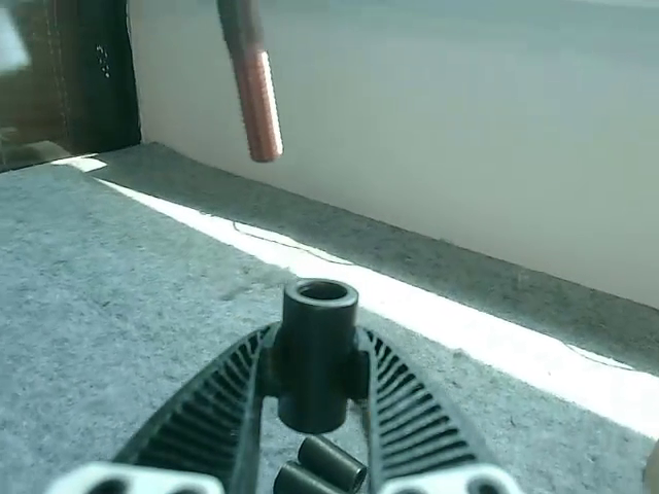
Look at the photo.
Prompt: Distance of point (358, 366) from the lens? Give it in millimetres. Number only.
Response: 116

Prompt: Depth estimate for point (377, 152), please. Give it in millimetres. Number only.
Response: 530

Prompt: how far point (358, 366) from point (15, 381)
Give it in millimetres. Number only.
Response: 281

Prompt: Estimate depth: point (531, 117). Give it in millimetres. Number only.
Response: 426

